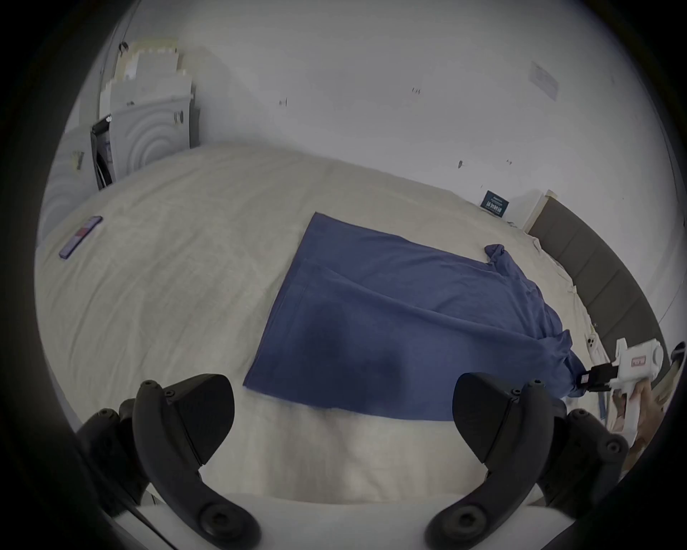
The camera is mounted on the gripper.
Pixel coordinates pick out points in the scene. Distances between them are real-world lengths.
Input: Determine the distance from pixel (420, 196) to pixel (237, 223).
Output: about 25.2 inches
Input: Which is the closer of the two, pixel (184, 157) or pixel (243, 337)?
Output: pixel (243, 337)
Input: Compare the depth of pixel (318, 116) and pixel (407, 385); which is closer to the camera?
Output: pixel (407, 385)
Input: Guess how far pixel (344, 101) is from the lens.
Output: about 29.3 inches
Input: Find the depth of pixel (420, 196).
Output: about 27.4 inches
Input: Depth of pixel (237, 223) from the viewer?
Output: about 13.1 inches
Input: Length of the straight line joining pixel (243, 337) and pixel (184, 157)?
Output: about 35.8 inches
